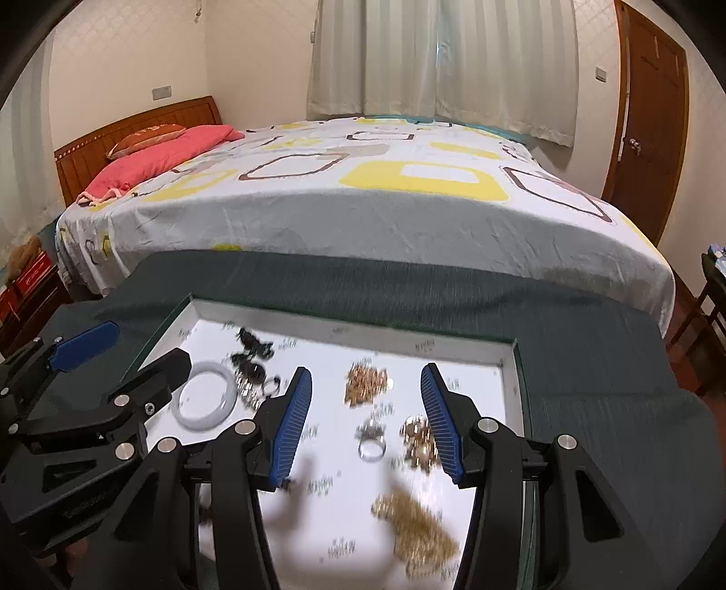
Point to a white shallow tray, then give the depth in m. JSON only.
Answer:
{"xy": [477, 347], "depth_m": 0.217}

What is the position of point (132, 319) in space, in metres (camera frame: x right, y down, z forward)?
(-0.331, 0.021, 0.290)

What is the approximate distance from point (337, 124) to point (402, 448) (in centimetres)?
150.6

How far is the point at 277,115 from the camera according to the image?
1.531 m

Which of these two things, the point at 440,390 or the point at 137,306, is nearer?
the point at 440,390

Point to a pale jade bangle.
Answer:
(205, 401)

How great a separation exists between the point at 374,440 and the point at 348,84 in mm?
1799

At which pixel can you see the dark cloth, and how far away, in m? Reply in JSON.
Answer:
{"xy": [590, 363], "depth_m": 0.225}

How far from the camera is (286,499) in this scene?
148 mm

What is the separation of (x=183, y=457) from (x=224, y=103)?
2338 mm

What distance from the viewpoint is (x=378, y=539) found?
128 millimetres

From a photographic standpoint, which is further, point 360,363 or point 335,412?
point 360,363

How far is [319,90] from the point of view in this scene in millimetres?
1327

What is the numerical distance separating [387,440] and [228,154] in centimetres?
109.1

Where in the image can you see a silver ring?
[371, 443]

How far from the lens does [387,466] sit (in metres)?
0.168

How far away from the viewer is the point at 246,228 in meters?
0.421

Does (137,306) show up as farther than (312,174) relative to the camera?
No

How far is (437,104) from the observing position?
4.165ft

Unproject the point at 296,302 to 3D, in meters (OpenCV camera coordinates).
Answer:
(-0.082, -0.003, 0.318)

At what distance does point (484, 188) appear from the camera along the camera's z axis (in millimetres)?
376
